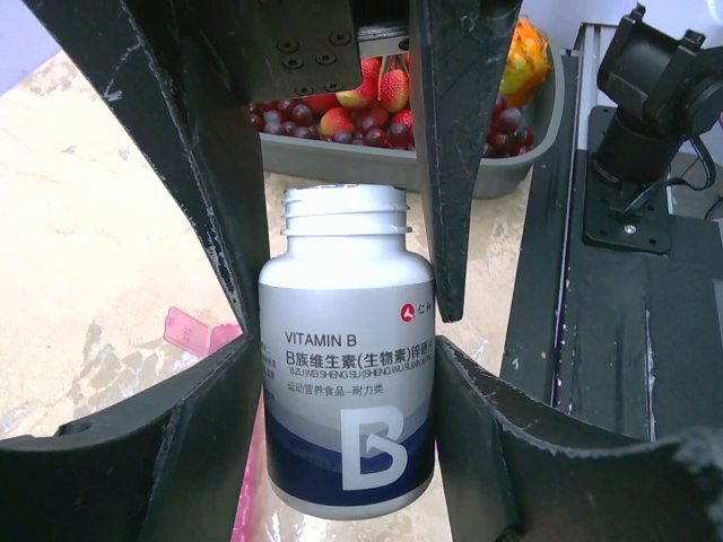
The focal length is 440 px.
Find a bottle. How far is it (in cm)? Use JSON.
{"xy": [347, 298], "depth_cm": 10.7}
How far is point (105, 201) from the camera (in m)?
0.463
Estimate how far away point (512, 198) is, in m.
0.430
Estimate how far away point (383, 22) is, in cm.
13.3
